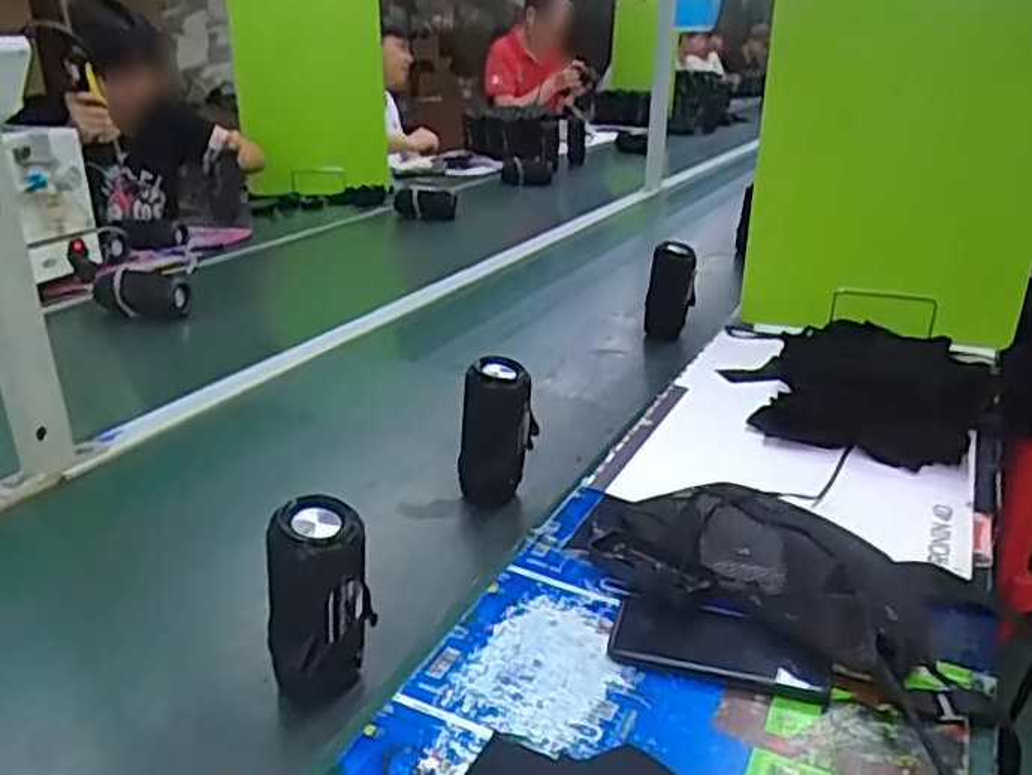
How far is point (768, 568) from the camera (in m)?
0.70
